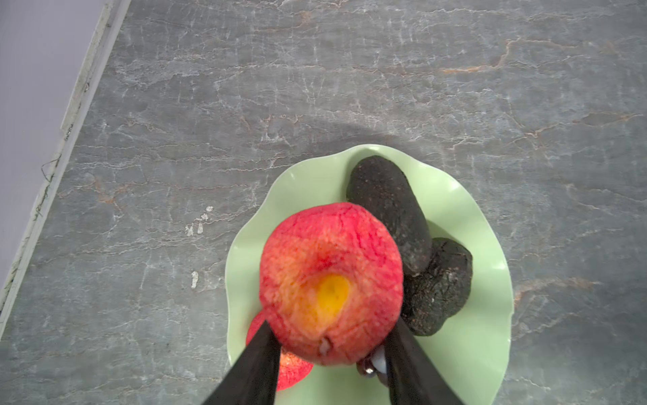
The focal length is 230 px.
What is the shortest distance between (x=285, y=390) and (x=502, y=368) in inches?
6.57

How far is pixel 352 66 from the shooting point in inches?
11.14

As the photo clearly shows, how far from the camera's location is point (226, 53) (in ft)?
0.917

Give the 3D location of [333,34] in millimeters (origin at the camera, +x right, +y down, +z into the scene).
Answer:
(9, -196, 290)

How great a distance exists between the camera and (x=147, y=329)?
224 millimetres

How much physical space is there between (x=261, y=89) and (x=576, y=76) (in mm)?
405

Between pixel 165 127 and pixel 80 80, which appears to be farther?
pixel 80 80

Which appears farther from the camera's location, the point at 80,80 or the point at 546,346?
the point at 80,80

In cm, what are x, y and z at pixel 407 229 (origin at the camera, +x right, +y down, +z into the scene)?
(5.9, 2.0, 16.6)

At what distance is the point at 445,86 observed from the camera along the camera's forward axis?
0.930 feet

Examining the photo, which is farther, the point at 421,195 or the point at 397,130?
the point at 397,130

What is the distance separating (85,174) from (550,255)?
519 mm

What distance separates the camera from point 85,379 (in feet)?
0.705

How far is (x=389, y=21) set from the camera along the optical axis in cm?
29.7

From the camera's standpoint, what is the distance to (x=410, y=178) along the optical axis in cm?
20.2

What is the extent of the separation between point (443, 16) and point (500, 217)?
25.4cm

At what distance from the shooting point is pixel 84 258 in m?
0.233
